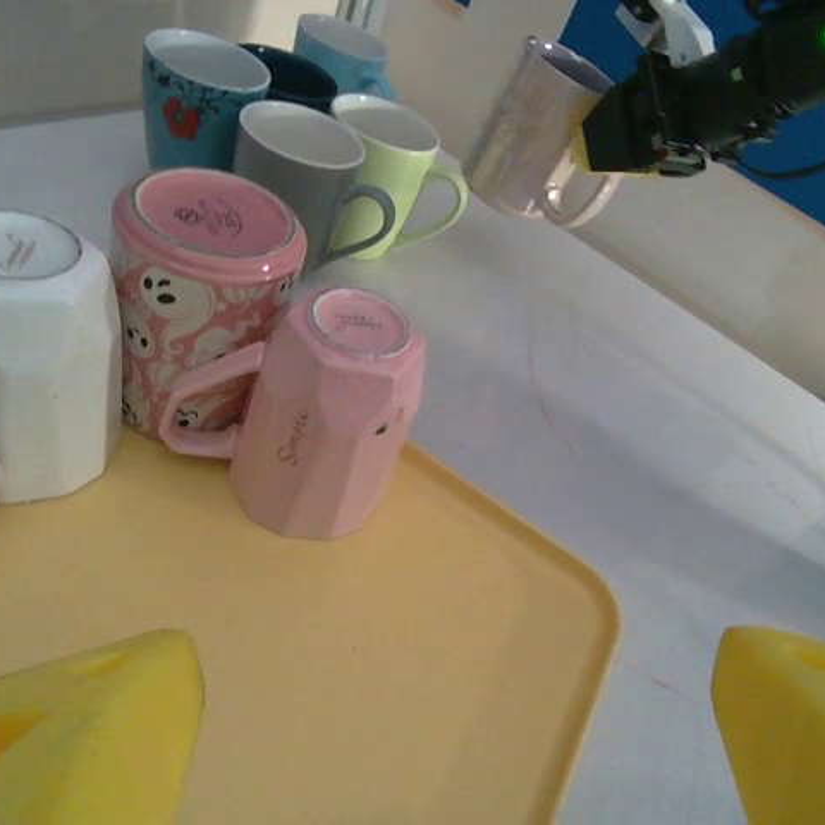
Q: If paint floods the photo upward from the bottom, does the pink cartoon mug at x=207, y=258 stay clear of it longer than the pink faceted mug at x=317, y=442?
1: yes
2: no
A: 1
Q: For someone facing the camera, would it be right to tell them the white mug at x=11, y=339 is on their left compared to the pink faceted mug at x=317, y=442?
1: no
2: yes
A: 1
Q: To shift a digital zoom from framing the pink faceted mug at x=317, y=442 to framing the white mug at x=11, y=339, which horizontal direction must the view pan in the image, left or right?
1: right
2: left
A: 2
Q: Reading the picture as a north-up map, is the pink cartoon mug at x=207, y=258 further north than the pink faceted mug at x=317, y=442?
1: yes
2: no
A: 1
